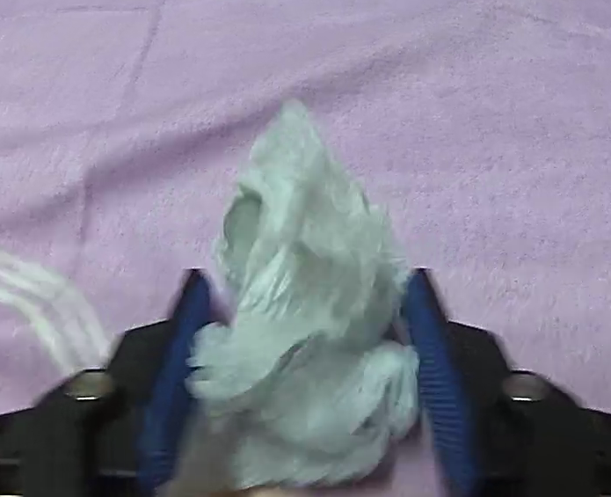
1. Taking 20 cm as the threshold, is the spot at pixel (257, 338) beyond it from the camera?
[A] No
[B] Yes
A
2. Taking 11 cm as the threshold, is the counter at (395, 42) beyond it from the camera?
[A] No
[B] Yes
B
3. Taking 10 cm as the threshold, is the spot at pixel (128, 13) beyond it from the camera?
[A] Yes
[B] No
A
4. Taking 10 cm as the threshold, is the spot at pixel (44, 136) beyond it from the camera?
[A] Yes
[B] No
A
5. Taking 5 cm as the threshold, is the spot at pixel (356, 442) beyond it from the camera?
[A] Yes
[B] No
A
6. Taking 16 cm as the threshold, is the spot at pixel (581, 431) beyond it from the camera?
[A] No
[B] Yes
A
